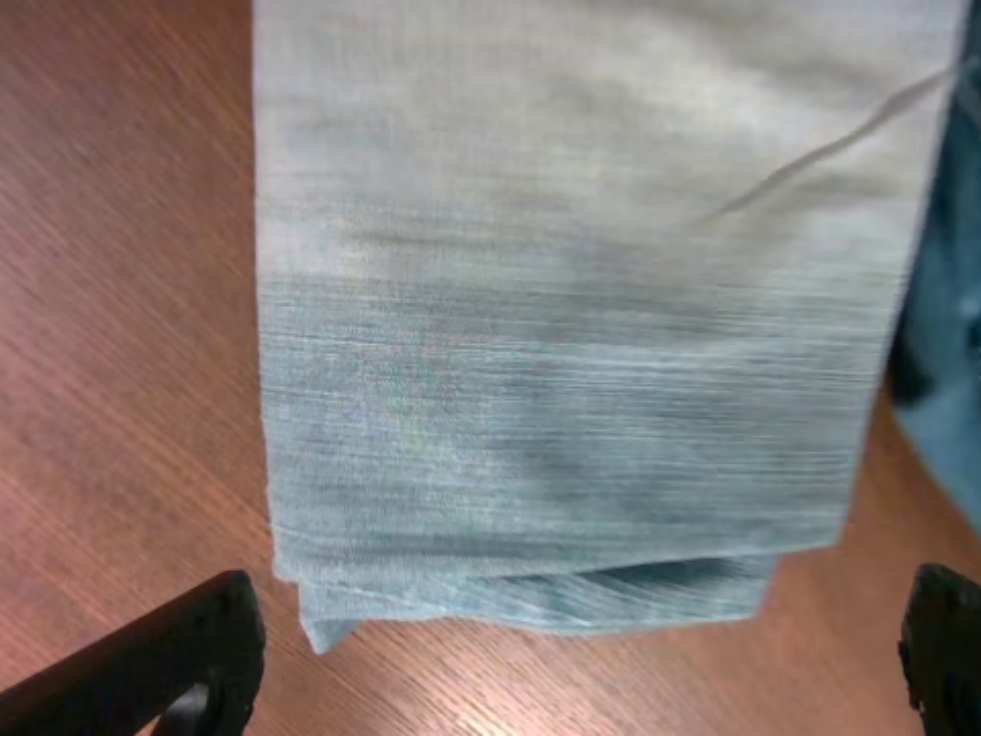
**gripper to the grey cloth @ (571,344) move?? left right up down fwd back**
0.4 centimeters left, then 0.6 centimeters up, then 7.8 centimeters forward.

